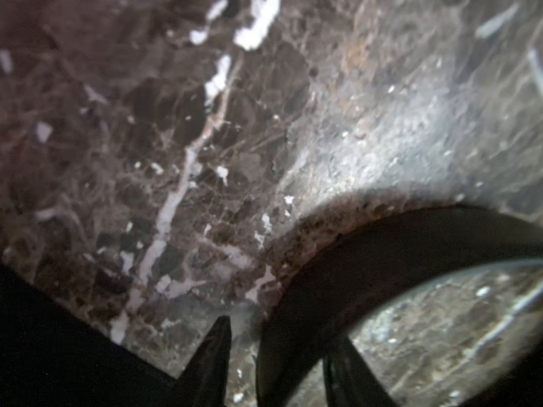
(1) Say the depth of point (118, 192).
[a] 35.2 cm [b] 8.4 cm [c] 17.2 cm
Solution: b
(2) Give me the depth of point (91, 226).
[a] 17.2 cm [b] 8.8 cm [c] 4.5 cm
Solution: b
(3) Could you estimate how much farther point (80, 261) is from the camera than point (368, 292)? (in cm)
Solution: 2.0 cm
(4) Say the depth of point (299, 250).
[a] 9.7 cm [b] 64.1 cm [c] 34.1 cm [d] 18.2 cm
Solution: a
(5) Need depth of point (419, 35) from the camera.
[a] 3.2 cm [b] 10.9 cm [c] 4.8 cm [d] 7.2 cm
Solution: d
(6) Depth to point (521, 35), please.
[a] 4.1 cm [b] 13.2 cm [c] 7.4 cm
Solution: c
(7) Point (91, 226) and point (521, 35): distance?
[a] 16.4 cm [b] 9.0 cm [c] 4.9 cm [d] 30.0 cm
Solution: a
(8) If you measured straight from point (80, 261) to point (368, 292) with a ruler, what would you get?
[a] 17.9 cm [b] 6.7 cm [c] 10.9 cm [d] 4.1 cm
Solution: c
